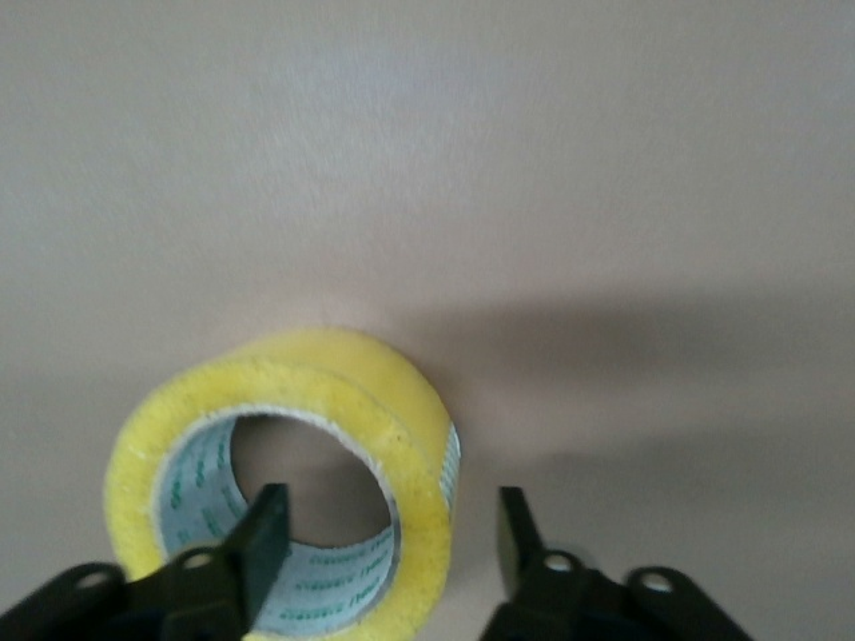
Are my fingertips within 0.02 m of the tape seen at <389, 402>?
no
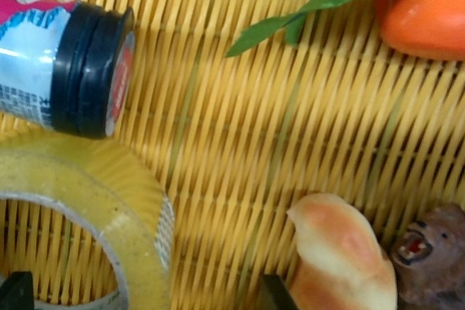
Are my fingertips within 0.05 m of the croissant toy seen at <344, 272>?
no
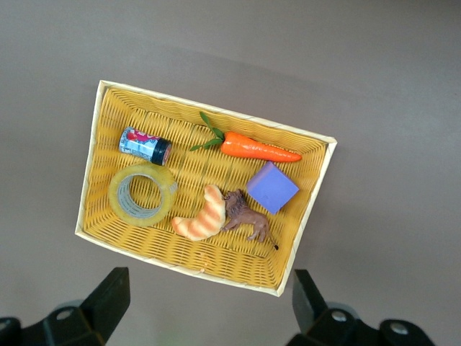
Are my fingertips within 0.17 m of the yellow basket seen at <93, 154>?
no
